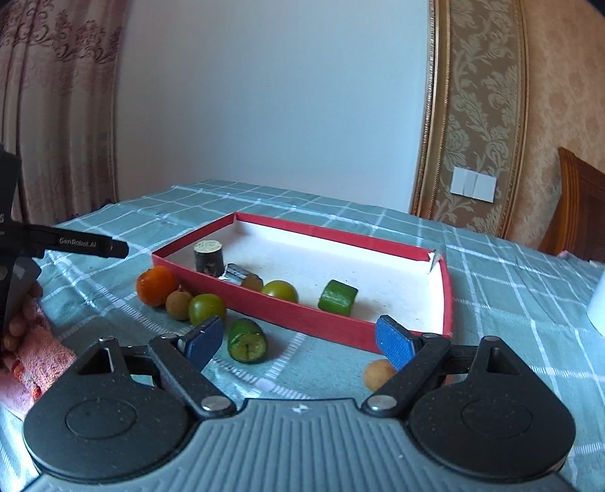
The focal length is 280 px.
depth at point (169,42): 0.793 m.
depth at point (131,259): 0.332 m.
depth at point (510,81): 0.611 m.
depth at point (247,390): 0.178 m.
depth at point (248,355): 0.202 m.
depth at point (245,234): 0.431 m.
